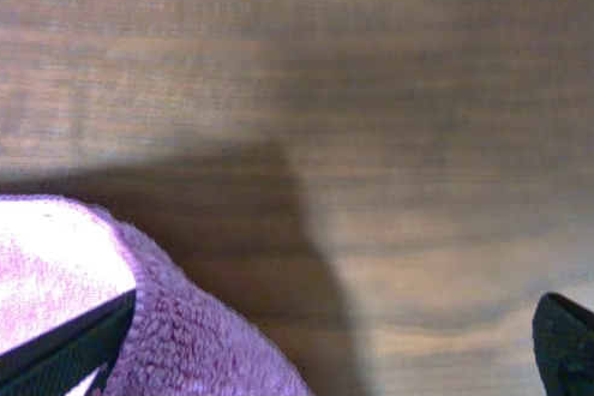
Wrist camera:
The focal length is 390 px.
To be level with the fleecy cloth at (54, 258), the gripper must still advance 4.0 centimetres.
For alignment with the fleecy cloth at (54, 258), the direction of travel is left.
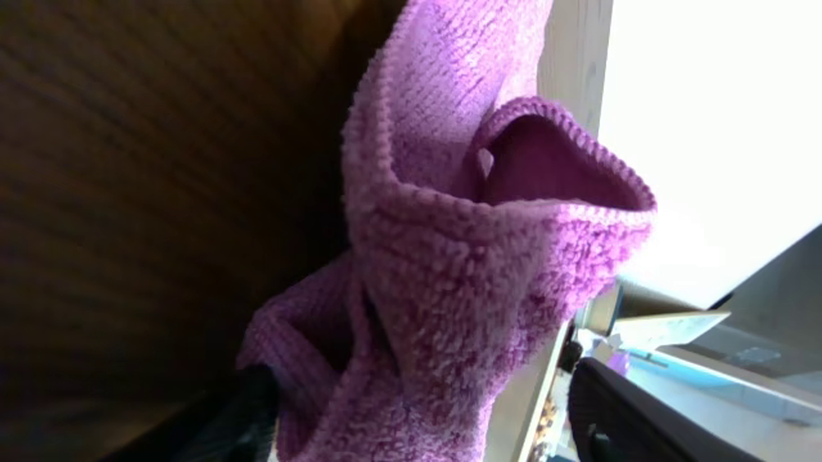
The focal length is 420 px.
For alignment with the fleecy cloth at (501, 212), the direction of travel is right.
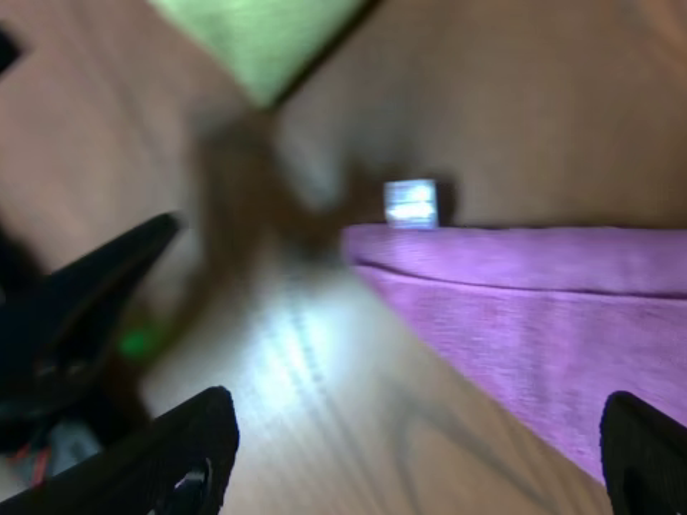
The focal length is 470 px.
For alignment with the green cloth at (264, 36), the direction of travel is left.
